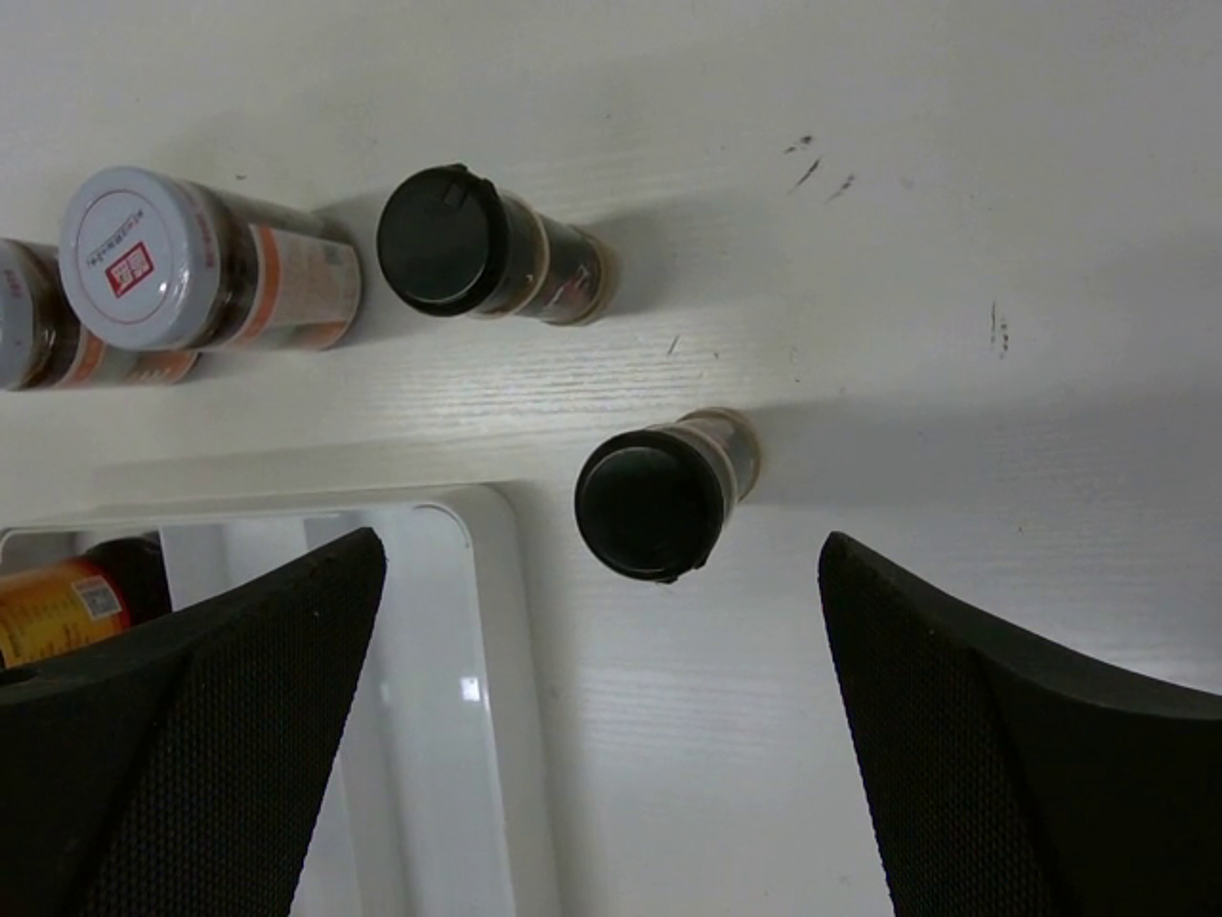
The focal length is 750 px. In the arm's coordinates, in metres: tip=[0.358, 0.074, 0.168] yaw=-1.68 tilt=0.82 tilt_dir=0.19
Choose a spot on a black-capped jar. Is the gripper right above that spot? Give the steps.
Black-capped jar: pixel (464, 247)
Going straight down, the gripper lands at: (664, 509)
Offset right in the image ~ -0.056 m
Offset up in the image ~ 0.069 m
Image right, in the arm's axes = (cos(yaw), sin(yaw)) = (cos(-1.68), sin(-1.68)) = (-0.109, -0.994)
Image up, in the arm's axes = (-sin(yaw), cos(yaw)) = (0.994, -0.109)
Move = offset right * image right + offset up * image up = -0.056 * (-0.109, -0.994) + 0.069 * (0.994, -0.109) = (0.075, 0.048) m
Goal = tip + move = (0.358, 0.074) + (0.075, 0.048) = (0.433, 0.122) m
Length of the move = sqrt(0.075**2 + 0.048**2) = 0.089 m
Lined up (within 0.02 m)? 0.089 >= 0.02, so no
